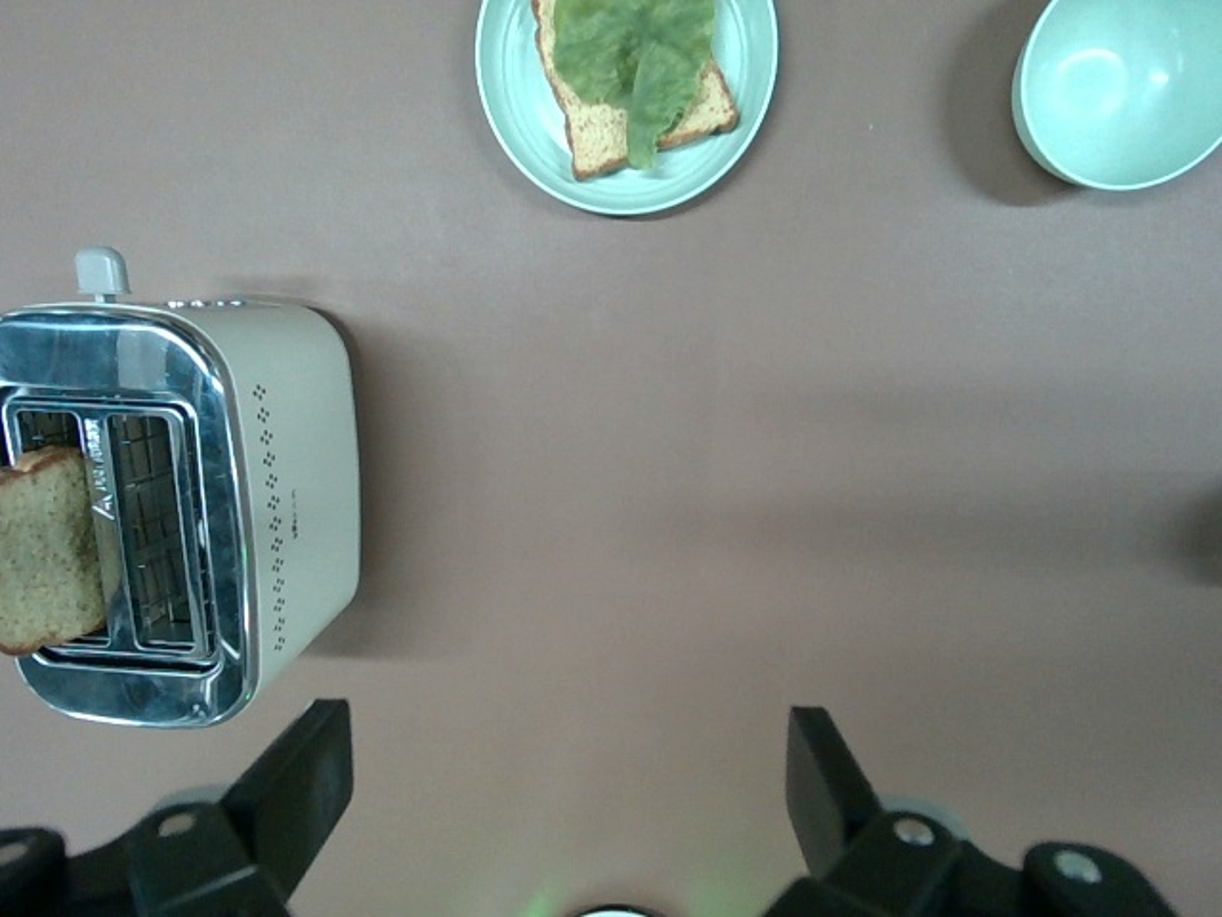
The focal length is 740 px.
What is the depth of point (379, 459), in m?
0.581
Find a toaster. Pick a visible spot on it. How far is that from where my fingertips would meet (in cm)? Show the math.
Where the fingertips would meet: at (570, 746), depth ≈ 16.4 cm
Toaster: at (205, 409), depth ≈ 39.9 cm
Forward = object depth − fingertip depth = 39.9 − 16.4 = 23.5 cm
Right of the fingertips ≈ -21.3 cm
Down from the fingertips ≈ -9.3 cm
Total distance = √(forward² + right² + down²) = √(23.5² + (-21.3)² + (-9.3)²) = 33.1 cm
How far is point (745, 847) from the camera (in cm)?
64.0
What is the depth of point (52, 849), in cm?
10.2
